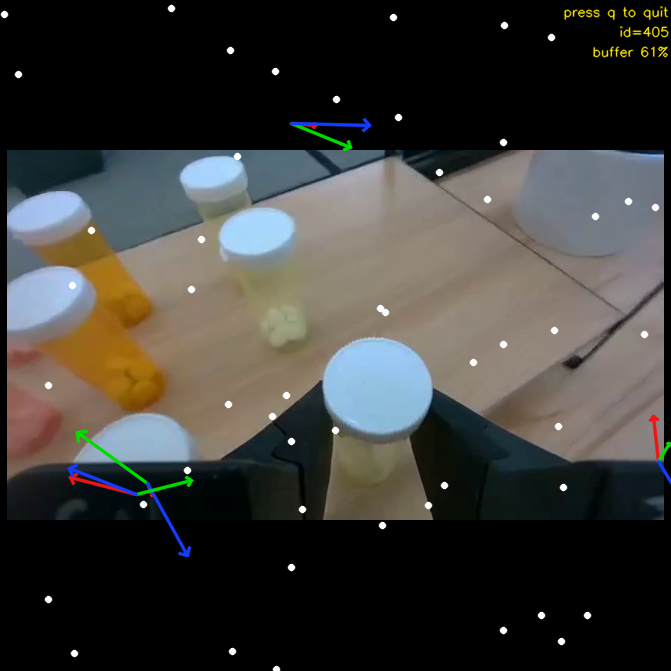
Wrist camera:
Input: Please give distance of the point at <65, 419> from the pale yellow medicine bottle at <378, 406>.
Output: 14.6 cm
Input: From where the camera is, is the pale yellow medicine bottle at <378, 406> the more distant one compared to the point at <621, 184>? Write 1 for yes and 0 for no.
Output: 0
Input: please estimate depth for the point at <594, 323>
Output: 16.4 cm
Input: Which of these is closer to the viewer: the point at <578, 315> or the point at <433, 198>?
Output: the point at <578, 315>
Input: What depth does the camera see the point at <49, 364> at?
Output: 16.1 cm
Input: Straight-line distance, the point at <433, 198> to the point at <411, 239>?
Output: 4.9 cm
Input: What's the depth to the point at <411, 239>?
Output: 20.5 cm
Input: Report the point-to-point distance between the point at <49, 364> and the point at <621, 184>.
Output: 34.7 cm
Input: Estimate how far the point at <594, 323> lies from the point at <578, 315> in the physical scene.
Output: 0.8 cm
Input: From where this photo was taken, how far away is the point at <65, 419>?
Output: 14.4 cm
